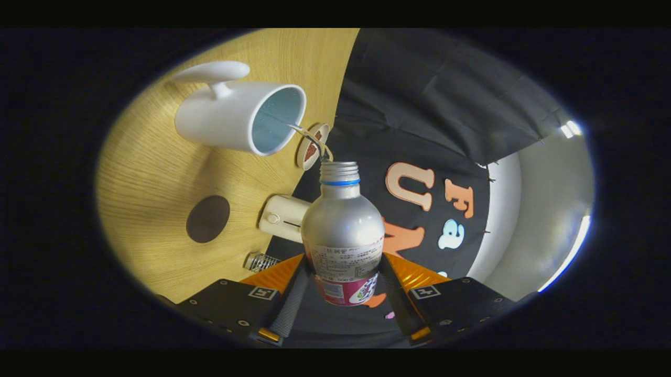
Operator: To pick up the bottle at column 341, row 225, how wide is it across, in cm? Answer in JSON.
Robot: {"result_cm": 5.8}
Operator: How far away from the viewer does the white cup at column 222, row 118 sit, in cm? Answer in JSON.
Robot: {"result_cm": 9.3}
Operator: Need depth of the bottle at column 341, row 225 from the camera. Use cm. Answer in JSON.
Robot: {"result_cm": 10.4}
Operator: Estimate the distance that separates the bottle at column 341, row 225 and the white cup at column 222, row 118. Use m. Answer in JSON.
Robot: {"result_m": 0.125}
